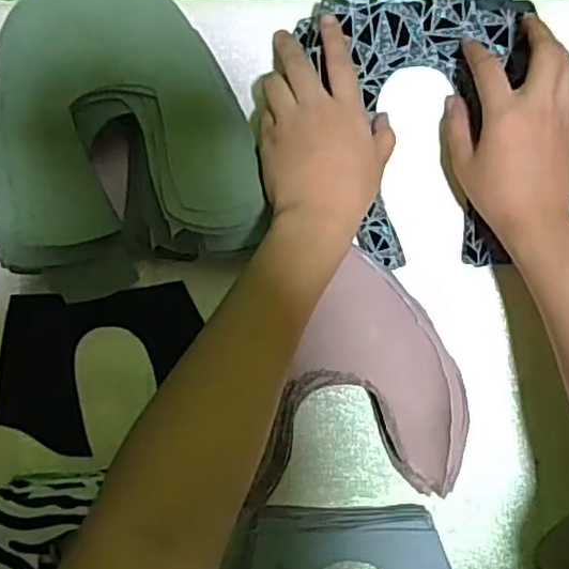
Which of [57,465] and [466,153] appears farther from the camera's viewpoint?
[57,465]

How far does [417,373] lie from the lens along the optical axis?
44.7 centimetres

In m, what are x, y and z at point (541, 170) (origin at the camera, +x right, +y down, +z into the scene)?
(0.159, -0.070, 0.412)

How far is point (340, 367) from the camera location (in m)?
0.455

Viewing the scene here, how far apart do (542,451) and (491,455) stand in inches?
1.41

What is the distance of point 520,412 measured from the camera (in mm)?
470

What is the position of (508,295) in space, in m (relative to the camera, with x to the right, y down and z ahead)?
(0.159, 0.008, 0.471)

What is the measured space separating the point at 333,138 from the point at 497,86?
10.9 centimetres

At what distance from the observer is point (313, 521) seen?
46.3 centimetres

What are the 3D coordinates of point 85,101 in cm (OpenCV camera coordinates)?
(-12.5, -11.6, 44.6)

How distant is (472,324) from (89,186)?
0.278 m

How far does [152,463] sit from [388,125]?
28.1 cm

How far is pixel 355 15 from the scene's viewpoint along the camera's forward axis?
0.461 m

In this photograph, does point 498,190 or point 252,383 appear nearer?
point 252,383

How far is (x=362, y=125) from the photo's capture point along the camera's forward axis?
0.429m

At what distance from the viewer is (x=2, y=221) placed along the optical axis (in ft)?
1.452

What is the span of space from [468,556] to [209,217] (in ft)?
0.979

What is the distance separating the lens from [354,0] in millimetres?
462

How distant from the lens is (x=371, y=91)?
1.548 ft

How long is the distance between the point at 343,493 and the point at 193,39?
1.065 feet

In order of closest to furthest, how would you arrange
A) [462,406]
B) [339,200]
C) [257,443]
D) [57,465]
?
[257,443] < [339,200] < [462,406] < [57,465]

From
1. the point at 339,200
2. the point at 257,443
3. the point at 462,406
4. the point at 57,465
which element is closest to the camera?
the point at 257,443

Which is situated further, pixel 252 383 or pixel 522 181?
pixel 522 181
